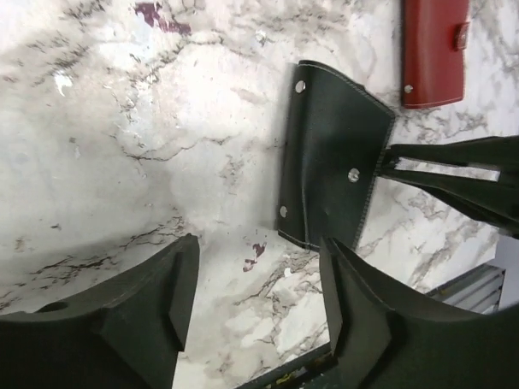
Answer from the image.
Operator: Tell me: left or right, which way does the red wallet have to move in this photo to be in line with the gripper?
Robot: left
Operator: Judging by the photo, are the gripper fingertips left of the black cover at pixel (338, 125) or right of it?
Robot: left
Operator: To get the red wallet onto the black cover at pixel (338, 125), is the required image direction down or up?
Robot: down
